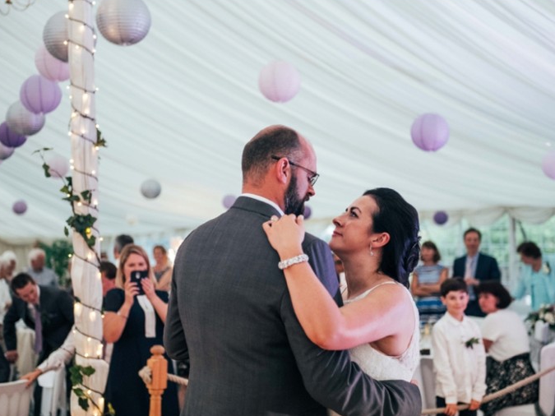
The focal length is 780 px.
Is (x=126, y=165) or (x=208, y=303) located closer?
(x=208, y=303)

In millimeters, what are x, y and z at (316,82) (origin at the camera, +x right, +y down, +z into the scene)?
(346, -1122, 7012)

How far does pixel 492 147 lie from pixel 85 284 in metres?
5.07

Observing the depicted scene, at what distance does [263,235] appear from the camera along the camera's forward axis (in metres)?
1.71

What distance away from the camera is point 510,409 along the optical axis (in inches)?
199

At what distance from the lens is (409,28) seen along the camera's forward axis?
18.0 ft

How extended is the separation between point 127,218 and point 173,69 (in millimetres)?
6830

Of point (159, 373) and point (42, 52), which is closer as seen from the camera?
point (159, 373)

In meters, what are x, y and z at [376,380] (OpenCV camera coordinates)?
(0.22, 0.38, 1.73)

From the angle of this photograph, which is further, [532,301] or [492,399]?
[532,301]

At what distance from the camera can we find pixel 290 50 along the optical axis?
652 cm

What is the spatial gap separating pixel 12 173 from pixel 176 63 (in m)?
6.27

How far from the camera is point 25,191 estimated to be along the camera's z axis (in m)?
13.5

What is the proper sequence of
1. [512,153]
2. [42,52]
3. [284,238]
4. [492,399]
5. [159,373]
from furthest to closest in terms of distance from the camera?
[512,153] → [42,52] → [492,399] → [159,373] → [284,238]

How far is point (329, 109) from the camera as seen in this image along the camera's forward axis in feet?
24.8

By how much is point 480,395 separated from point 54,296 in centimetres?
302

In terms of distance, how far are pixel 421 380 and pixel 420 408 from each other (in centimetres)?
368

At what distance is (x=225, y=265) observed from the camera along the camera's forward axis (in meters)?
1.70

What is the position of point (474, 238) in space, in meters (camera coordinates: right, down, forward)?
(1.78, 0.27, 7.06)

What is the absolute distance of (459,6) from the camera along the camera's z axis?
4.97m

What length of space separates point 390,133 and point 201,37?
2229 mm

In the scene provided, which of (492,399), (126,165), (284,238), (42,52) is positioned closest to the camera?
(284,238)

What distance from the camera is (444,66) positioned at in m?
5.93
